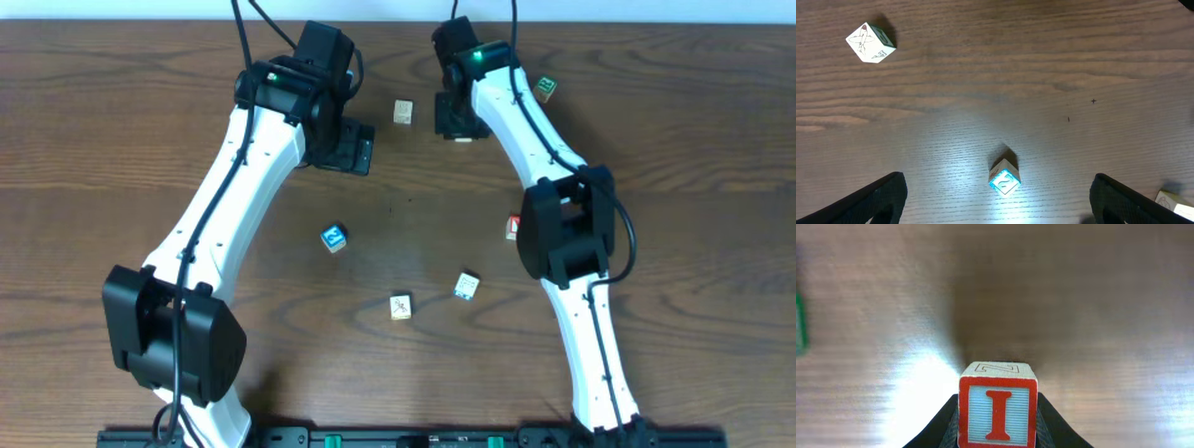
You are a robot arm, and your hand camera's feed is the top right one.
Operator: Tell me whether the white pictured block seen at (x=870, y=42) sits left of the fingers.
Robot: Yes
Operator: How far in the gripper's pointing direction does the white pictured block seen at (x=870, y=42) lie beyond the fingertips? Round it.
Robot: 15 cm
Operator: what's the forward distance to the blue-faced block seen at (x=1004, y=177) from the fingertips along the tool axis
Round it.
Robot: 11 cm
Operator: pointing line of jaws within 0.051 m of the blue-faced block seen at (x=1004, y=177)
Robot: No
